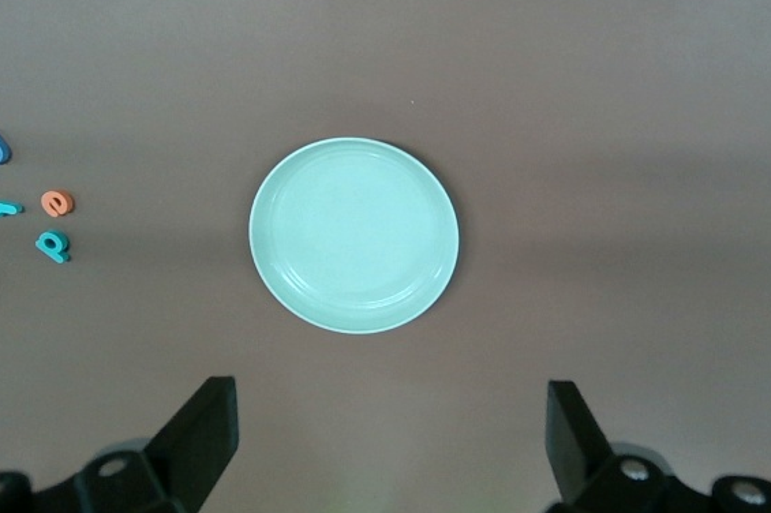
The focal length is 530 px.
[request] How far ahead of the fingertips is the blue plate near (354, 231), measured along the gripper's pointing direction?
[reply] The remaining forward travel before the fingers are even with the blue plate is 35.7 centimetres.
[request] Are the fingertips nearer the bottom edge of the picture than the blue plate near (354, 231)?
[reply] Yes.
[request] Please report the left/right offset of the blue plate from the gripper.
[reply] Seen from the wrist camera, the blue plate is offset from the fingertips by 6.2 centimetres to the left.
